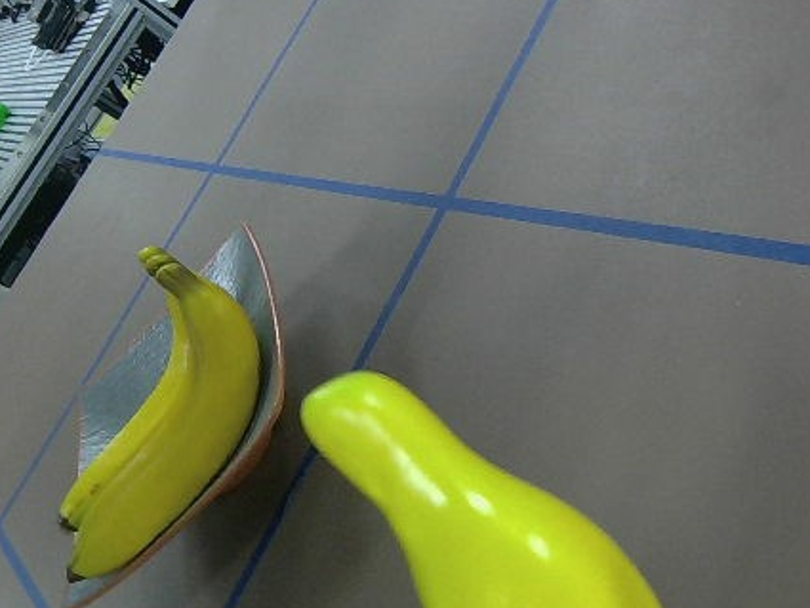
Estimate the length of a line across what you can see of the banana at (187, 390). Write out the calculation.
Actual size ≈ 16.7 cm
Edge pixels: (143, 548), (218, 286)
Size in the image = √((218 − 143)² + (548 − 286)²) = 273 px
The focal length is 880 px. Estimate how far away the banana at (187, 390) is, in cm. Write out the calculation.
Distance = focal length × actual size ÷ size in the image = 880 × 16.7 ÷ 273 = 53.8 cm
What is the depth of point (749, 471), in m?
0.367
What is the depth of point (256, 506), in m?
0.579
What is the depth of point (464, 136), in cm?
63.3
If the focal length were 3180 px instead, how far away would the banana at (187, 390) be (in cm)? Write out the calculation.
Distance = focal length × actual size ÷ size in the image = 3180 × 16.7 ÷ 273 = 194.5 cm
